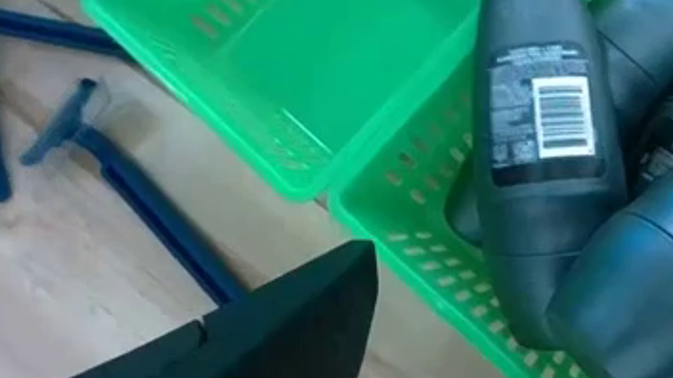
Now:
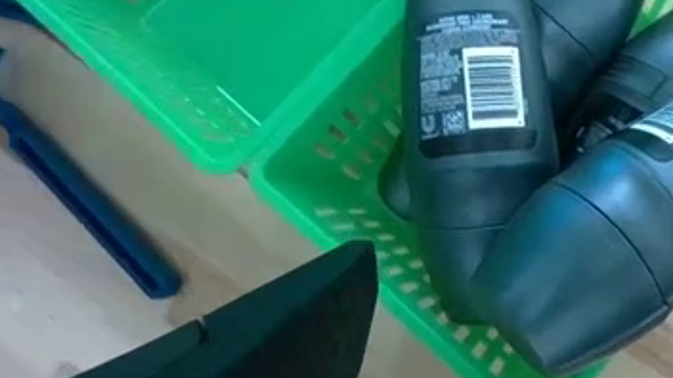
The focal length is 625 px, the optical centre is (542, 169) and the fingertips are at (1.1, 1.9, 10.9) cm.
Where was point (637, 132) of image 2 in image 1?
out of view
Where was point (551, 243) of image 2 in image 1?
[626, 271]
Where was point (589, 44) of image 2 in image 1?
[652, 71]
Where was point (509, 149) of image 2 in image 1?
[579, 177]
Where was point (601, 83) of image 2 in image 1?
[664, 109]
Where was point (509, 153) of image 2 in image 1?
[579, 181]
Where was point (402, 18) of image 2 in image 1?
[472, 50]
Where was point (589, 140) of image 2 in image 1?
[655, 166]
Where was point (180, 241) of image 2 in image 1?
[253, 262]
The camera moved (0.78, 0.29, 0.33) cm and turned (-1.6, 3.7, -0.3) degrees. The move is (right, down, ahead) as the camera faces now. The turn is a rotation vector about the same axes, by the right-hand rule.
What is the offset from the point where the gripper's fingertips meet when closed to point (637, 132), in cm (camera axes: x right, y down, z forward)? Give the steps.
Match in image 1: out of view, so can't triangulate
Depth ≈ 15.3 cm
Right of the camera = (x - centre x) * depth / focal length = (637 - 542) * 15.3 / 625 = 2.3 cm
Down from the camera = (y - centre y) * depth / focal length = (132 - 169) * 15.3 / 625 = -0.9 cm
From the fingertips = (right, down, depth) - fingertips = (2.3, -0.9, 15.3) - (1.1, 1.9, 10.9) = (1.2, -2.8, 4.4) cm
Would the fingertips close on that exact spot? no
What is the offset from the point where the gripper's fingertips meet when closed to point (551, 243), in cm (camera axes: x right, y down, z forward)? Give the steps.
Match in image 1: (626, 271)
Lens distortion: small
Corrected for the turn = (626, 271) rotated by (1.6, -3.7, 0.3) degrees = (584, 253)
Disparity in x = 584 - 551 = 33 px
Pixels from centre = 584 - 542 = 42 px
Depth = (focal length * move right - pixels from centre * move ahead) / disparity = (625 * 0.78 - 42 * 0.33) / 33 = (487.5 - 13.86) / 33 = 473.64 / 33 = 14.4 cm
Right of the camera = (x - centre x) * depth / focal length = (551 - 542) * 14.4 / 625 = 0.2 cm
Down from the camera = (y - centre y) * depth / focal length = (243 - 169) * 14.4 / 625 = 1.7 cm
From the fingertips = (right, down, depth) - fingertips = (0.2, 1.7, 14.4) - (1.1, 1.9, 10.9) = (-0.9, -0.2, 3.5) cm
Would the fingertips close on that exact spot? no
